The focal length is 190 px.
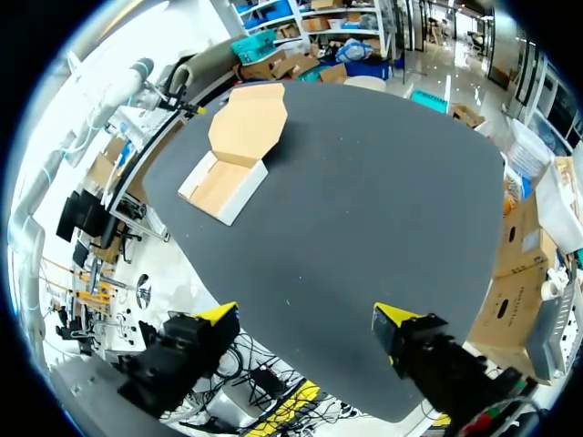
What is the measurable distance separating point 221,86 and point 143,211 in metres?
1.795

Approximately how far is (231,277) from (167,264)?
1.569m

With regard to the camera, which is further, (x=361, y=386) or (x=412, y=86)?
(x=412, y=86)

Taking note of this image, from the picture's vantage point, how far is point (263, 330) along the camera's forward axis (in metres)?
0.274

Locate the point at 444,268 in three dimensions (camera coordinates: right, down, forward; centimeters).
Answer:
(22.0, 5.5, 23.8)

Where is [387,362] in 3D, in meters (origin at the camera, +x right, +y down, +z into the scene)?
(0.121, 0.189, 0.211)

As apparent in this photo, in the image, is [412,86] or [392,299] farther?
[412,86]

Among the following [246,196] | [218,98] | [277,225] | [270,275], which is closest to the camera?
[270,275]

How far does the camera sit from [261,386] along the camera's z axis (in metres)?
0.754

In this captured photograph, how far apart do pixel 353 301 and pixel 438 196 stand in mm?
241

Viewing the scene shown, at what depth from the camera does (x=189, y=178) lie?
41.8 cm

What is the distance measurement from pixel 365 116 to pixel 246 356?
1.164 meters

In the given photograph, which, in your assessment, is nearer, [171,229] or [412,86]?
[171,229]

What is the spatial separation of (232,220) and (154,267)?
177.2 cm

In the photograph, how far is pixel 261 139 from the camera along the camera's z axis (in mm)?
352

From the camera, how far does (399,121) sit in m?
0.370

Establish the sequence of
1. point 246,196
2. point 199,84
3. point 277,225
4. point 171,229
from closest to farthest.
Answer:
point 277,225
point 246,196
point 171,229
point 199,84

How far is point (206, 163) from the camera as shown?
0.440 meters

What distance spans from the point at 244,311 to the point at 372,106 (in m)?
0.565

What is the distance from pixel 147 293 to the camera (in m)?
1.361

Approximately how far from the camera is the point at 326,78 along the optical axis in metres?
1.452

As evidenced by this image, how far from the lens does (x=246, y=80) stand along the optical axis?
163.0 cm

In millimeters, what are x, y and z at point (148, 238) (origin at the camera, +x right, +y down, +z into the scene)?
(-1770, 59, 1640)
